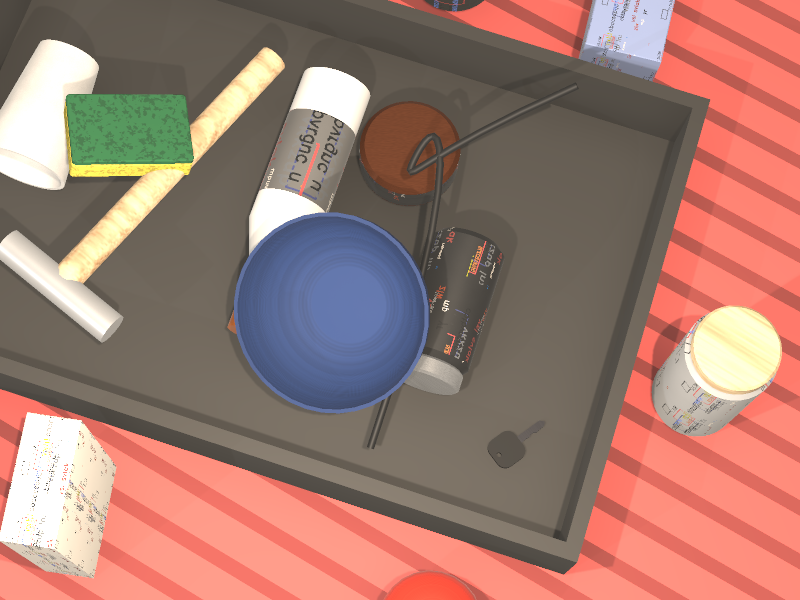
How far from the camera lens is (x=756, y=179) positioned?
131.6 cm

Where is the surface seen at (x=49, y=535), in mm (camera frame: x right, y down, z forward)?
(-239, 161, 1036)

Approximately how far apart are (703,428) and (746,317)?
0.427ft

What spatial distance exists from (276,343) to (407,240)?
0.155 meters

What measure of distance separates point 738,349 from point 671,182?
0.181 m

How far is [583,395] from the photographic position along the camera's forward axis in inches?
49.25

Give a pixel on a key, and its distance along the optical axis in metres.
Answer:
[511,446], 1.233 metres

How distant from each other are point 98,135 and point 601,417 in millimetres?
457

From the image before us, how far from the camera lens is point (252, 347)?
3.902ft

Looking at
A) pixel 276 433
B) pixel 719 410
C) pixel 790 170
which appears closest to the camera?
pixel 719 410

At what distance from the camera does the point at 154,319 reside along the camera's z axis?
49.53 inches

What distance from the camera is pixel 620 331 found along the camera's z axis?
1.256m

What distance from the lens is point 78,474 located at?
1.078 m

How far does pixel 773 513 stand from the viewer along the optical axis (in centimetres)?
123.0

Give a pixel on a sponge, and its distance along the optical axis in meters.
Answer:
(127, 134), 1.223 meters

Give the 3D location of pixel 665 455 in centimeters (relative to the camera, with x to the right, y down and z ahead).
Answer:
(21.7, 12.7, 124.2)

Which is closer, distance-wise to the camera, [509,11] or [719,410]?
[719,410]

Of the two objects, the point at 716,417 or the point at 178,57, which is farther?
the point at 178,57

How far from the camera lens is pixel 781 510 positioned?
4.040 feet
